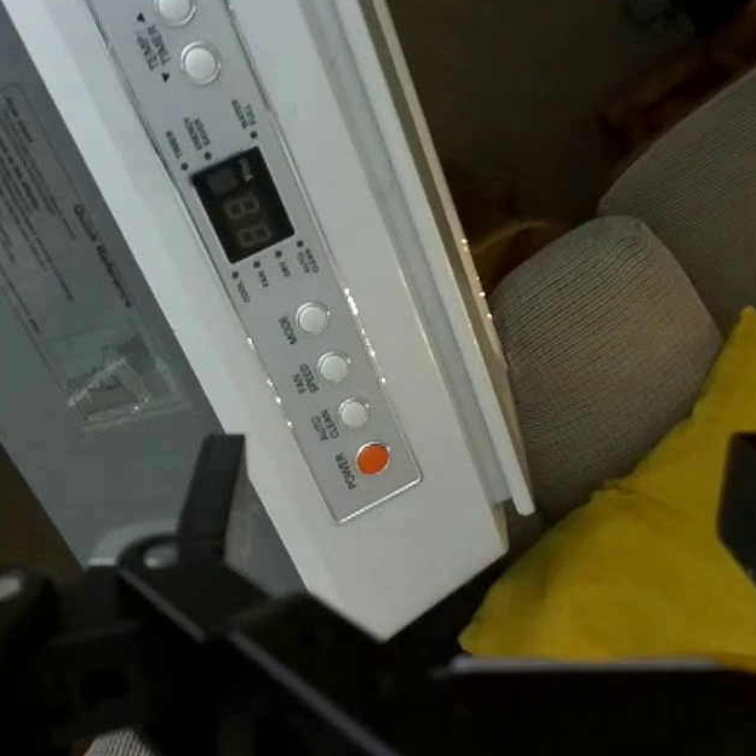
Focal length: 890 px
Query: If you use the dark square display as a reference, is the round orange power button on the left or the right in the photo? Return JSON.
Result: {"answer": "right"}
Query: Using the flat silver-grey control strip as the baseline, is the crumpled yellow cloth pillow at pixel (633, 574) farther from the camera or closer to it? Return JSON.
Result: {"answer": "farther"}
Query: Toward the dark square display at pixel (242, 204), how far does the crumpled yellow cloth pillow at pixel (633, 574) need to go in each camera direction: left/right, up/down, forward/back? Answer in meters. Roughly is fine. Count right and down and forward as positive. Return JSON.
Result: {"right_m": -0.30, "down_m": -0.25, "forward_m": -0.41}
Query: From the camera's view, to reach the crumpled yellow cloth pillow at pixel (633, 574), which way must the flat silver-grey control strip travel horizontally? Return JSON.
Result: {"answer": "right"}
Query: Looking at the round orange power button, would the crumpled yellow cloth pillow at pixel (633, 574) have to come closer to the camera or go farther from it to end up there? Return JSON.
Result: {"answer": "closer"}
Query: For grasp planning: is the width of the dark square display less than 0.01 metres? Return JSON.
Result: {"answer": false}
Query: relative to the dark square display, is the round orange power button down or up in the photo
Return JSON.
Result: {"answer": "down"}
